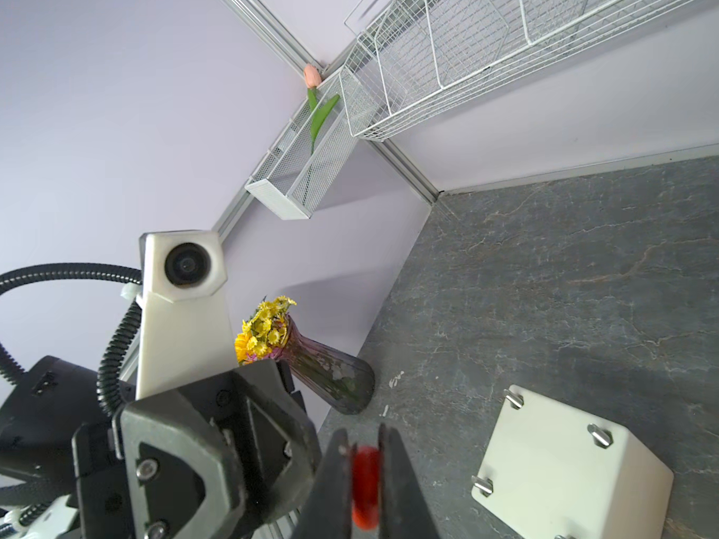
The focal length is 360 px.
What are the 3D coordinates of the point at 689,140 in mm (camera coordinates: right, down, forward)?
(451, -164, 474)

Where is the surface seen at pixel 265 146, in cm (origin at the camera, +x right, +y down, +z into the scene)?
(-19.7, -24.2, 73.4)

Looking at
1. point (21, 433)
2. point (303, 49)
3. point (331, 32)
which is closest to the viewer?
point (21, 433)

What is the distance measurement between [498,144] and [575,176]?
14.7cm

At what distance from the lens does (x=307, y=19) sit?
0.659 m

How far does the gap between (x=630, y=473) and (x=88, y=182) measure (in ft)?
2.601

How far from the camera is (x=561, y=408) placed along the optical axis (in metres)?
0.328

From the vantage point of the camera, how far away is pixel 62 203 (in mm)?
581

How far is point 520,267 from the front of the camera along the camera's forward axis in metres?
0.590

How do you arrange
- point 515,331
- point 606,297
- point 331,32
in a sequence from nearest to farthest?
1. point 606,297
2. point 515,331
3. point 331,32

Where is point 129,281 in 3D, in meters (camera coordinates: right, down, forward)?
(-0.095, 0.004, 0.148)

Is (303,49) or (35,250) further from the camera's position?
(303,49)

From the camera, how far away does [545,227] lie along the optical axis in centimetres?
59.1

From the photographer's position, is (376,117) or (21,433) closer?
(21,433)

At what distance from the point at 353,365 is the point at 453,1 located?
23.03 inches

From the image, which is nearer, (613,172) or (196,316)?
(196,316)

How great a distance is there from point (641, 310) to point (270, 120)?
0.695 m

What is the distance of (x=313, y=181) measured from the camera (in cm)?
64.2

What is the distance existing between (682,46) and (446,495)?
0.587 m

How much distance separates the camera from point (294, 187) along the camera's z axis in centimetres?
62.0

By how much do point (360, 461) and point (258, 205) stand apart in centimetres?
70.4

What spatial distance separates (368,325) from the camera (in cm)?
85.6

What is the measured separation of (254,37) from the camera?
28.00 inches
